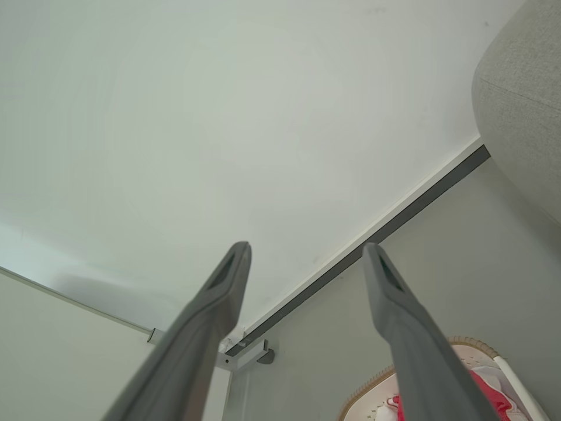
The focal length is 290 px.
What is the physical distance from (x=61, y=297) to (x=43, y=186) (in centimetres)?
31.3

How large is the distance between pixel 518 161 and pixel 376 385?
1.241 ft

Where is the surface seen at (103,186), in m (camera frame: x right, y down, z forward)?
(-0.456, -0.061, 0.793)

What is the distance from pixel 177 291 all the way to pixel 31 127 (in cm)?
60.0

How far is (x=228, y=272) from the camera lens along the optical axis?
0.312ft

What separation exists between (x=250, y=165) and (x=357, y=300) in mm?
464

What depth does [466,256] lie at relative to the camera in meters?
0.564

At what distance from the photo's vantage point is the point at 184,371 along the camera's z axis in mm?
65

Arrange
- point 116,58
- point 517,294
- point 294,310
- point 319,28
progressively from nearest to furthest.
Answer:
point 517,294 < point 319,28 < point 116,58 < point 294,310

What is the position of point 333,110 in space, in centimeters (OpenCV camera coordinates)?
(11.7, -21.9, 63.7)

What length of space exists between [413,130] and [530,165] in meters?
0.388

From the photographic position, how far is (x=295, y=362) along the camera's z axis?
855 mm

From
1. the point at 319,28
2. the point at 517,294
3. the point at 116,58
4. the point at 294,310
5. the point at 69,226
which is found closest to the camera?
the point at 517,294

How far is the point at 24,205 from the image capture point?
0.845 m

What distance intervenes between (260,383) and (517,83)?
1041 millimetres

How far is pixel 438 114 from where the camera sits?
0.620 metres

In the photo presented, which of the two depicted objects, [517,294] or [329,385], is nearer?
[517,294]

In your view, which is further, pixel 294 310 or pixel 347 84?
pixel 294 310

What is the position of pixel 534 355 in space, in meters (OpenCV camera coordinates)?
(0.385, 0.219, 0.371)

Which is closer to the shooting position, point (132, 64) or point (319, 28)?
point (319, 28)

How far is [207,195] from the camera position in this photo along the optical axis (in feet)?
2.579

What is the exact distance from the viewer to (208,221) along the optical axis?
0.836m

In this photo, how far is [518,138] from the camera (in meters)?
0.286
